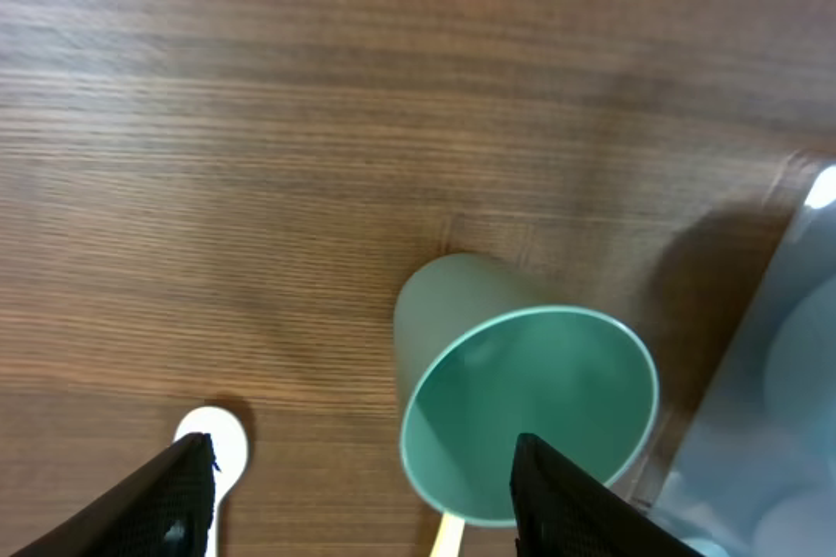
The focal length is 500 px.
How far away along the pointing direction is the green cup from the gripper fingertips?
I'd say 104 mm.
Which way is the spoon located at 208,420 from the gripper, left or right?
The answer is left.
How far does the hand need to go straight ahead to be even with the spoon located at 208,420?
104 mm from the fingertips.
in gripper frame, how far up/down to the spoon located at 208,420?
It's 84 mm down.
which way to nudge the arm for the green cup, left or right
The answer is right.
